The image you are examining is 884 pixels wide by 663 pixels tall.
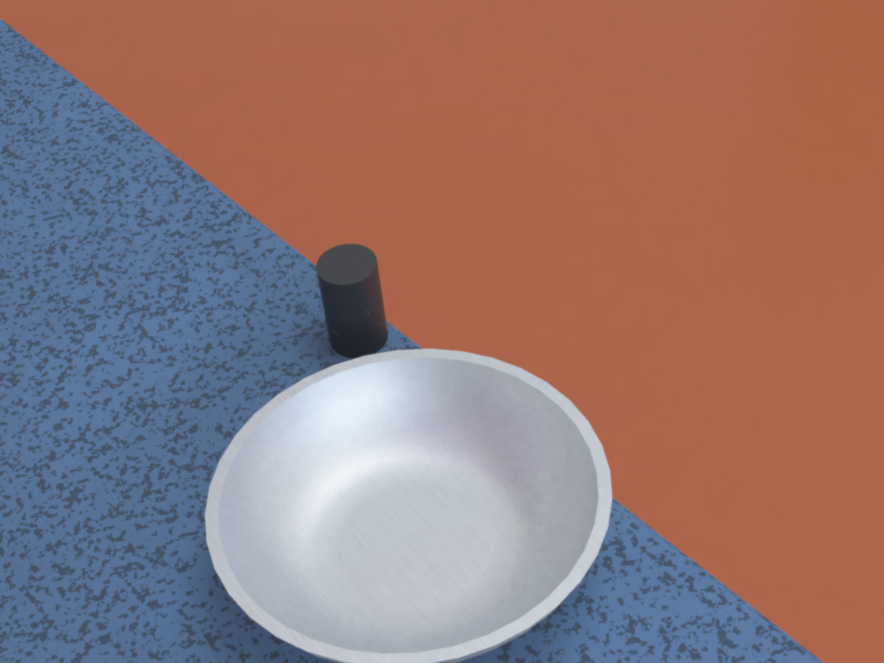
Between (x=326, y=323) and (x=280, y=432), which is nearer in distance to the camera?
(x=280, y=432)

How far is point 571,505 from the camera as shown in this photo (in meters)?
0.35

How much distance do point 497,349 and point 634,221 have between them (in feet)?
0.65

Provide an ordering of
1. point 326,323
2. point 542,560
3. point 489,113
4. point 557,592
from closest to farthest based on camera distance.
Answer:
point 557,592 → point 542,560 → point 326,323 → point 489,113

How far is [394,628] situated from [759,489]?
0.85m

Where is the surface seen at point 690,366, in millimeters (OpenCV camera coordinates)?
(201, 28, 1254)

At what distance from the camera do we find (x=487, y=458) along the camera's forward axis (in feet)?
1.23

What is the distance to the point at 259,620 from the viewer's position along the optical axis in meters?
0.33

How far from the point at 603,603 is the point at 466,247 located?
3.415ft

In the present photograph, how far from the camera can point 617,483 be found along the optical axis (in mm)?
1173

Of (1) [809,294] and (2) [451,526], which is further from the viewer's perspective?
(1) [809,294]

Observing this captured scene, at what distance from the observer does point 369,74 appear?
1.59 metres

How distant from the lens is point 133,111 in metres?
1.57

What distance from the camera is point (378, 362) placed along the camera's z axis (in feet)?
1.24

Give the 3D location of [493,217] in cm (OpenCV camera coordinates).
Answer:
(4.7, -10.3, 140.8)

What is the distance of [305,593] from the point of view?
35.1cm
